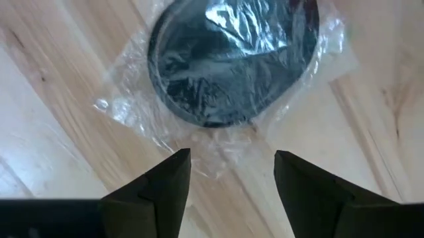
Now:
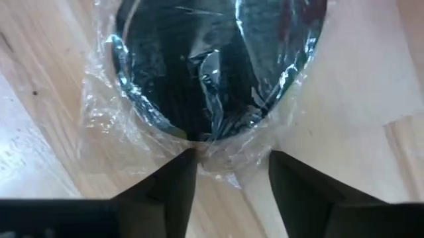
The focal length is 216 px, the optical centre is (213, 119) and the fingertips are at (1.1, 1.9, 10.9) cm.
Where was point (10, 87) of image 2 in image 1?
[24, 76]
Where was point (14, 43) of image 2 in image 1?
[25, 41]
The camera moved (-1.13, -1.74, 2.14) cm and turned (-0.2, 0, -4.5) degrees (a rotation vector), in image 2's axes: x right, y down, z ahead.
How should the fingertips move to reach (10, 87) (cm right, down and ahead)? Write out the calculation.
Same point in image 1: (24, 76)
Lens distortion: small, but the parallax is too slight for a reliable depth
Estimated depth ≈ 9.4 cm
Right of the camera = (x - centre x) × depth / focal length = (10 - 213) × 9.4 / 216 = -8.8 cm
Down from the camera = (y - centre y) × depth / focal length = (87 - 119) × 9.4 / 216 = -1.4 cm
Offset = (right, down, depth) - fingertips = (-8.8, -1.4, 9.4) - (1.1, 1.9, 10.9) = (-9.9, -3.3, -1.5) cm
Between the fingers? no
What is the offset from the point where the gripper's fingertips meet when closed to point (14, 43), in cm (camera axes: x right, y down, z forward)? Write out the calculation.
Same point in image 1: (25, 41)
Lens distortion: small, but the parallax is too slight for a reliable depth
Estimated depth ≈ 9.0 cm
Right of the camera = (x - centre x) × depth / focal length = (14 - 213) × 9.0 / 216 = -8.3 cm
Down from the camera = (y - centre y) × depth / focal length = (43 - 119) × 9.0 / 216 = -3.2 cm
Offset = (right, down, depth) - fingertips = (-8.3, -3.2, 9.0) - (1.1, 1.9, 10.9) = (-9.4, -5.1, -1.9) cm
Between the fingers? no
